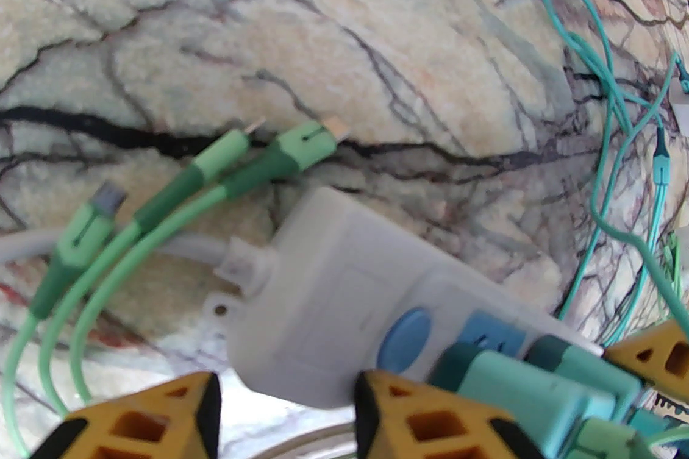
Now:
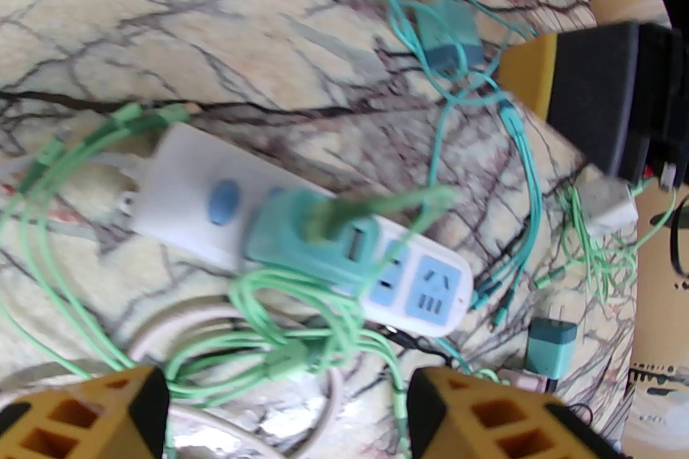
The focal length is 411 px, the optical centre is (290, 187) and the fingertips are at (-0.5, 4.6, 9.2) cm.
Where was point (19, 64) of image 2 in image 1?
[4, 50]
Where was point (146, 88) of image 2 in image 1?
[262, 108]
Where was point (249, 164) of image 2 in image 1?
[449, 277]
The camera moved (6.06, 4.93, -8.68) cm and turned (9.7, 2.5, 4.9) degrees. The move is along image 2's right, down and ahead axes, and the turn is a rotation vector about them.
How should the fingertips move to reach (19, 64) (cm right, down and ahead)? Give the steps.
Same point in image 1: (4, 50)
Lens distortion: too large to triangulate
Depth ≈ 17.1 cm
Right of the camera ≈ -14.3 cm
Down from the camera ≈ -6.5 cm
From the fingertips = (right, down, depth) − fingertips = (-14.3, -6.5, 17.1) − (-0.5, 4.6, 9.2) = (-13.8, -11.1, 7.9) cm
If I closed now, would that point be between the fingertips? no
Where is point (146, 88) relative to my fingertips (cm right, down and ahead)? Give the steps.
Same point in image 1: (262, 108)
Lens distortion: too large to triangulate
Depth ≈ 19.6 cm
Right of the camera ≈ -7.4 cm
Down from the camera ≈ -5.1 cm
From the fingertips = (right, down, depth) − fingertips = (-7.4, -5.1, 19.6) − (-0.5, 4.6, 9.2) = (-6.9, -9.7, 10.4) cm
If I closed now, would that point be between the fingertips? no
